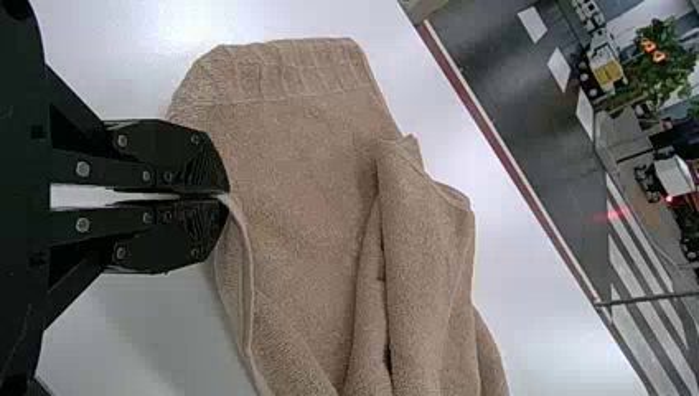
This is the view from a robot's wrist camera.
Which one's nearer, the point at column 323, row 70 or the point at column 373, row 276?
point at column 373, row 276
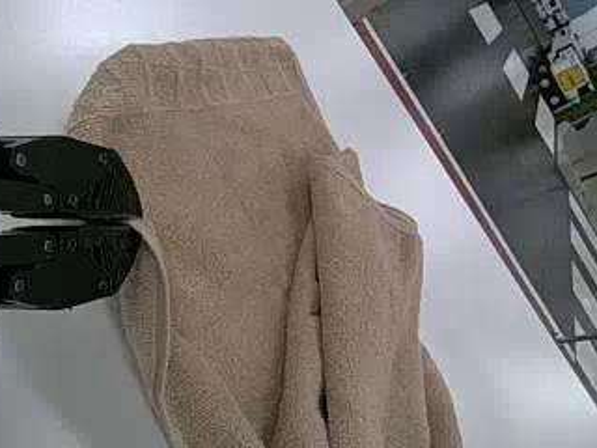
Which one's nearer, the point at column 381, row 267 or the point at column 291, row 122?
point at column 381, row 267
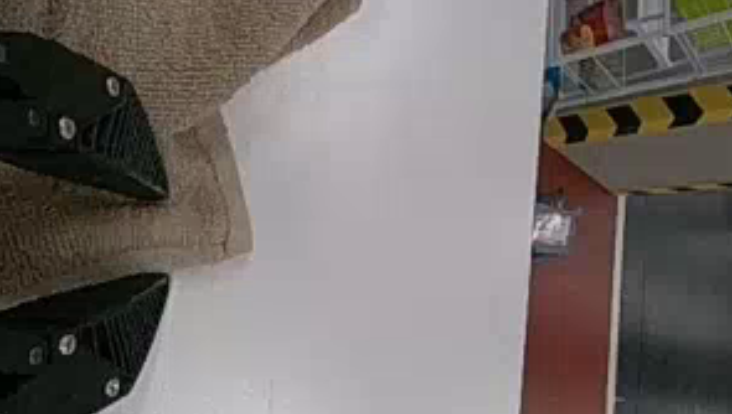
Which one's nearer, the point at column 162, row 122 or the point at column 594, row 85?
point at column 162, row 122
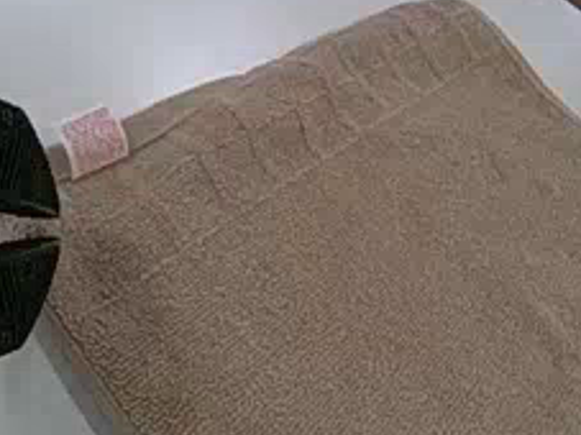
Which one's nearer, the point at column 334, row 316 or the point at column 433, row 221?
point at column 334, row 316
